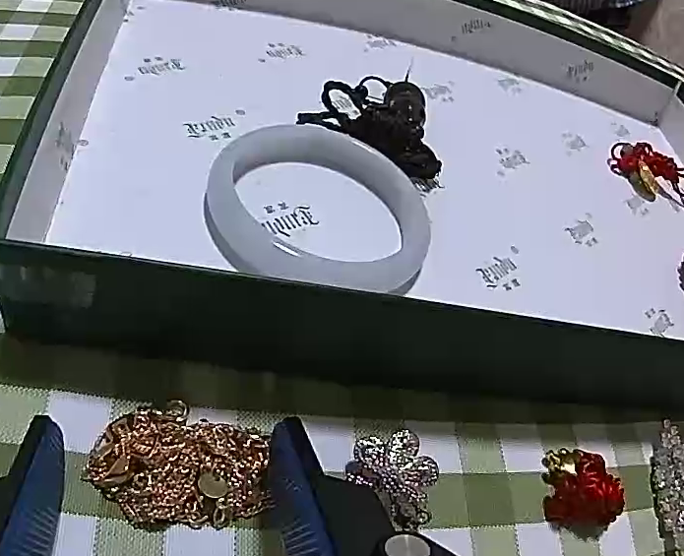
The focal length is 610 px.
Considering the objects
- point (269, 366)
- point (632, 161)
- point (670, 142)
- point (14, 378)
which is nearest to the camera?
point (14, 378)

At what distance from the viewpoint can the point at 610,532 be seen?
0.151 meters

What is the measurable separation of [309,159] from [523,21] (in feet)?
0.585

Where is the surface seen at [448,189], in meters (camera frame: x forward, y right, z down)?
(0.222, 0.040, -0.032)

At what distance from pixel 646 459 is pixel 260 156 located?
160 mm

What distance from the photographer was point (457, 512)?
0.140 meters

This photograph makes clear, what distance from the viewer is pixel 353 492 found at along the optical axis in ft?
0.309

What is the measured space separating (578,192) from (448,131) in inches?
2.57

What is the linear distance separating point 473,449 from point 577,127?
0.211m

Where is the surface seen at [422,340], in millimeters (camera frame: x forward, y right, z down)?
(138, 19, 14)

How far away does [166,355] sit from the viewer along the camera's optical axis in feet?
0.455

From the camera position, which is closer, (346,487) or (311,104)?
(346,487)

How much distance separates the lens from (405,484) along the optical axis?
5.19 inches

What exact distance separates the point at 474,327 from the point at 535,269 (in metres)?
0.084

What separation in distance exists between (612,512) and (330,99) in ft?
0.571

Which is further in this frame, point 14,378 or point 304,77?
point 304,77

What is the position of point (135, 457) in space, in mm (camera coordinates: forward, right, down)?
(117, -41, 37)

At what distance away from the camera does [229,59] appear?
0.782 feet

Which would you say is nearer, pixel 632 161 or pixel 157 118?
pixel 157 118

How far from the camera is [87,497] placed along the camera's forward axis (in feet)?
0.370

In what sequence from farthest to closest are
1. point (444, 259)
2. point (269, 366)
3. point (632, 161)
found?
point (632, 161), point (444, 259), point (269, 366)

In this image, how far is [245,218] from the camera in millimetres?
166

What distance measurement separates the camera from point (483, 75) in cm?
30.2
